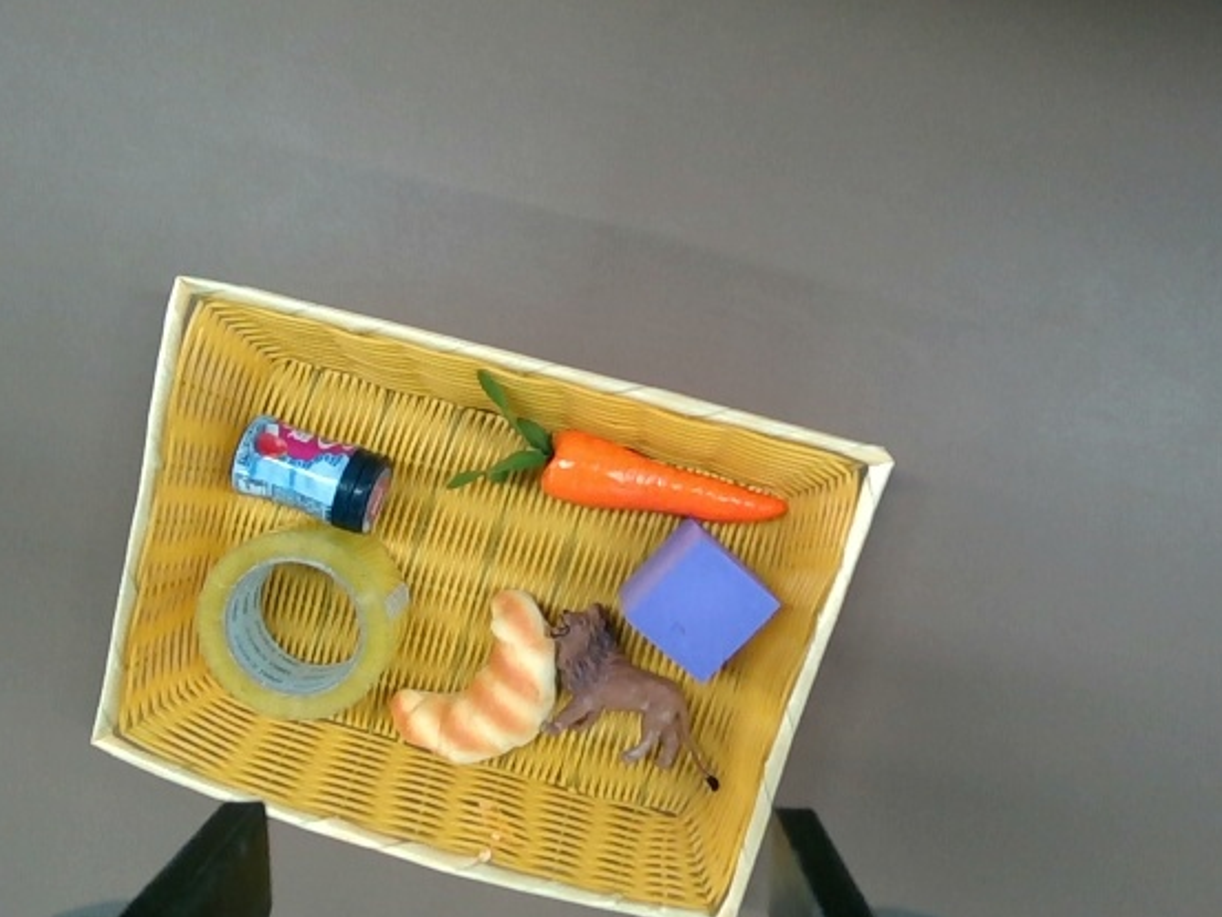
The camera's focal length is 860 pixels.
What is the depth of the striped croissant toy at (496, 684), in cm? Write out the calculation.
True span ≈ 9.9 cm
Edges: (432, 750), (547, 634)
Span in pixels = √((547 − 432)² + (750 − 634)²) = 163 px
Distance from the camera = focal length × true span ÷ span in pixels = 860 × 9.9 ÷ 163 = 52.2 cm
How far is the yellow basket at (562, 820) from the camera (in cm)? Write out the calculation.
True span ≈ 38.2 cm
Edges: (134, 525), (806, 695)
Span in pixels = √((806 − 134)² + (695 − 525)²) = 693 px
Distance from the camera = focal length × true span ÷ span in pixels = 860 × 38.2 ÷ 693 = 47.4 cm
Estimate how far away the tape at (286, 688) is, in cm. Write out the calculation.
True span ≈ 11.6 cm
Edges: (197, 623), (403, 623)
Span in pixels = 403 − 197 = 206 px
Distance from the camera = focal length × true span ÷ span in pixels = 860 × 11.6 ÷ 206 = 48.4 cm
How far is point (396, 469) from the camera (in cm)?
51.6
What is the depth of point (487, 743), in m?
0.503
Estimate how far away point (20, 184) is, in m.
0.508
